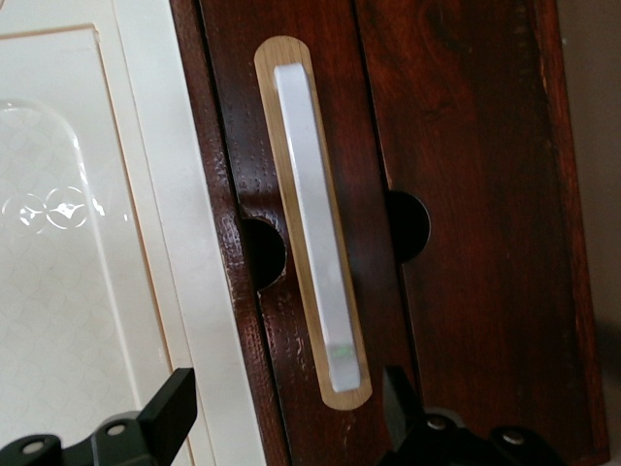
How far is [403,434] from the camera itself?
113mm

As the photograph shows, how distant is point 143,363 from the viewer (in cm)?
20.9

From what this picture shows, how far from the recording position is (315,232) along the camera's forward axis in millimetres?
173

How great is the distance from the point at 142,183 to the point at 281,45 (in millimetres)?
102

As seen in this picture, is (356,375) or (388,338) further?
(388,338)

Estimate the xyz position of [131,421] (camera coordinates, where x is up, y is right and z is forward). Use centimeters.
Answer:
(-5.4, -5.3, 10.9)

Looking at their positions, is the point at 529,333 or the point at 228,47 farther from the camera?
the point at 529,333

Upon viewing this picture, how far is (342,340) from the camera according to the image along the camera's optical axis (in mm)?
180

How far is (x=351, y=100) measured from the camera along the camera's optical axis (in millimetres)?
198

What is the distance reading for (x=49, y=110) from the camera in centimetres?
19.3

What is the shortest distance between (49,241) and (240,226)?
0.102m

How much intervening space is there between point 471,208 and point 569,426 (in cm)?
14.6

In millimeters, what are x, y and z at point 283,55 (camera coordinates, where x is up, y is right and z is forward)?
(93, -15, 191)

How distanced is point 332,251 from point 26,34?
0.615ft

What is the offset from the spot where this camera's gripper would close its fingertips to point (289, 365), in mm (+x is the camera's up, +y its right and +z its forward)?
(-19, -1, 48)

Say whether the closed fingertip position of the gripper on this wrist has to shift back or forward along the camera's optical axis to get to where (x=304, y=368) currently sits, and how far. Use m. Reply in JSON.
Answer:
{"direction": "forward", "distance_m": 0.049}

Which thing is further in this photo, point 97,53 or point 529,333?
point 529,333

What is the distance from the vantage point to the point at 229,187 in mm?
200

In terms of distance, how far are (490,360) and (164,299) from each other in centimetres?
18.7

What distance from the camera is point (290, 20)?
7.58 inches

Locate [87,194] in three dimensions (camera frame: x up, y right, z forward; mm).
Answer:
(23, -120, 198)

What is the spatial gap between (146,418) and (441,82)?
7.89 inches

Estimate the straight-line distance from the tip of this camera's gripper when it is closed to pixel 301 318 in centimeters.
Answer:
4.7

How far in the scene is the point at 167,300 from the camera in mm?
205

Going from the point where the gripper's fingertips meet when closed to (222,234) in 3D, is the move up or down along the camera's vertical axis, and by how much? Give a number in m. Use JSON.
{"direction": "up", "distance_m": 0.054}
